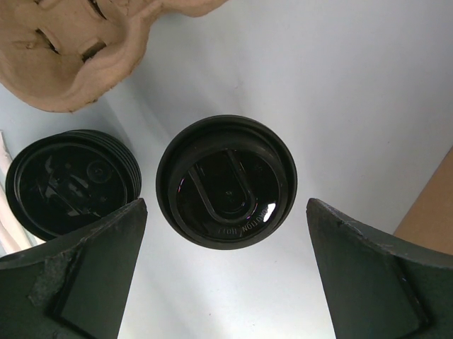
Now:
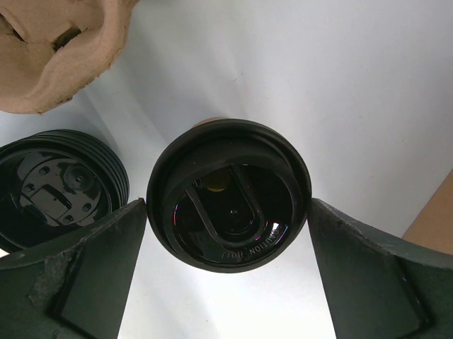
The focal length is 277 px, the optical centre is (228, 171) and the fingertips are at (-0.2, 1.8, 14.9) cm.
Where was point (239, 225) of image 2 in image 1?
[233, 204]
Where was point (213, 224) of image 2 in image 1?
[211, 203]
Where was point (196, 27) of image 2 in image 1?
[202, 42]
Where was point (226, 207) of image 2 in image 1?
[222, 188]
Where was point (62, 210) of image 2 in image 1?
[83, 200]
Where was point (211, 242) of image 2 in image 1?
[209, 218]
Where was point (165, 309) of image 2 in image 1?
[170, 303]
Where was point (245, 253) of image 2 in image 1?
[238, 230]
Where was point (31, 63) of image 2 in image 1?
[63, 71]
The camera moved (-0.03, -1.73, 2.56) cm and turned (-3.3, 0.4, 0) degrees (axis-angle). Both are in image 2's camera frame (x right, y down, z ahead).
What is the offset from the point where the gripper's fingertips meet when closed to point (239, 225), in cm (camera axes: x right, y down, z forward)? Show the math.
Same point in image 1: (233, 204)
Lens distortion: small
Without the rotation = (233, 204) rotated by (3.3, -0.4, 0) degrees = (231, 188)
Disparity in y = 188 - 225 = -37 px
Pixels from centre = 188 - 171 = 17 px
Depth = (focal length × move down - pixels from centre × move ahead) / disparity = (277 × (-1.73) - 17 × 2.56) / (-37) = (-479.21 - 43.52) / (-37) = -522.73 / (-37) = 14.1 cm
Right of the camera = (x - centre x) × depth / focal length = (239 - 228) × 14.1 / 277 = 0.6 cm
Down from the camera = (y - centre y) × depth / focal length = (225 - 171) × 14.1 / 277 = 2.7 cm
Offset = (right, down, depth) - fingertips = (0.6, 2.7, 14.1) - (-0.2, 1.8, 14.9) = (0.8, 0.9, -0.8) cm
If I closed now, would that point be between the fingertips? yes
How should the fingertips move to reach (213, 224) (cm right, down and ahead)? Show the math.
Same point in image 1: (211, 203)
Lens distortion: small
Without the rotation = (211, 203) rotated by (3.3, -0.4, 0) degrees = (209, 187)
Disparity in y = 187 - 224 = -37 px
Pixels from centre = 187 - 171 = 16 px
Depth = (focal length × move down - pixels from centre × move ahead) / disparity = (277 × (-1.73) - 16 × 2.56) / (-37) = (-479.21 - 40.96) / (-37) = -520.17 / (-37) = 14.1 cm
Right of the camera = (x - centre x) × depth / focal length = (213 - 228) × 14.1 / 277 = -0.8 cm
Down from the camera = (y - centre y) × depth / focal length = (224 - 171) × 14.1 / 277 = 2.7 cm
Offset = (right, down, depth) - fingertips = (-0.8, 2.7, 14.1) - (-0.2, 1.8, 14.9) = (-0.6, 0.9, -0.8) cm
If I closed now, would that point be between the fingertips? yes
